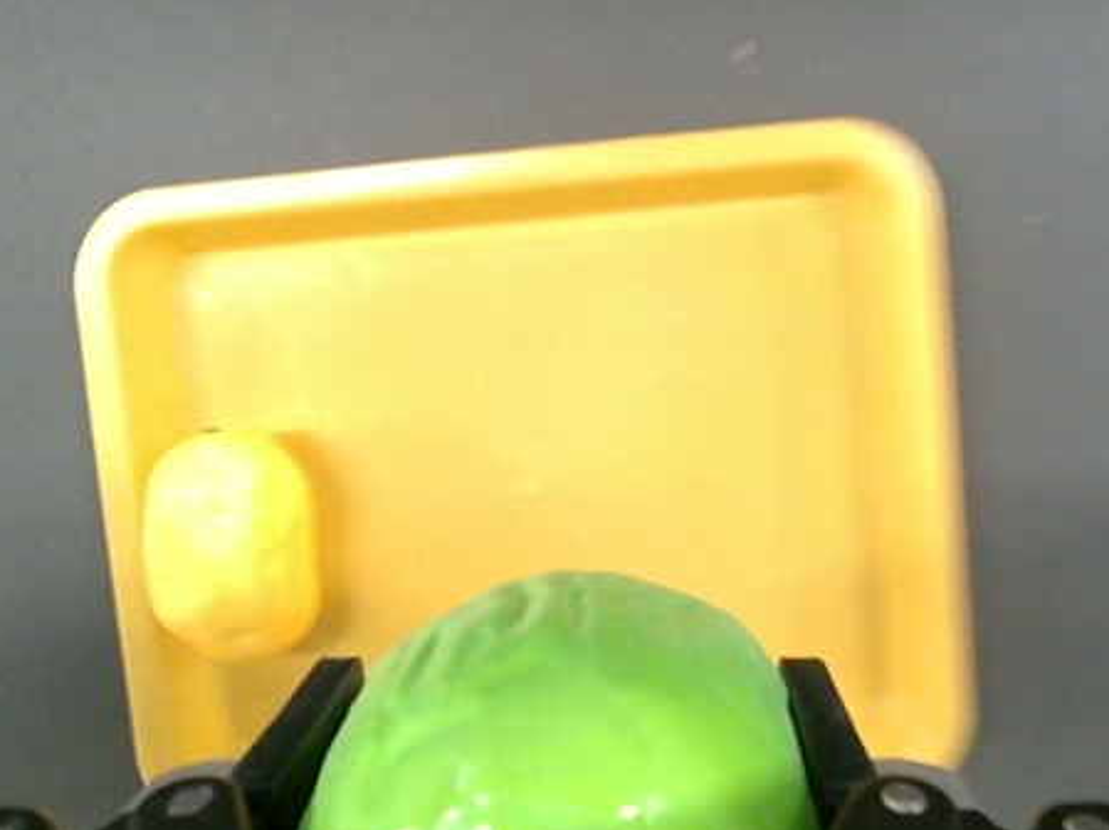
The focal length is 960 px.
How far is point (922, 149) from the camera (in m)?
0.376
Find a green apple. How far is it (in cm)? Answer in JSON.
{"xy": [542, 791], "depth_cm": 10.6}
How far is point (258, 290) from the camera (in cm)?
38.7
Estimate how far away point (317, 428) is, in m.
0.389
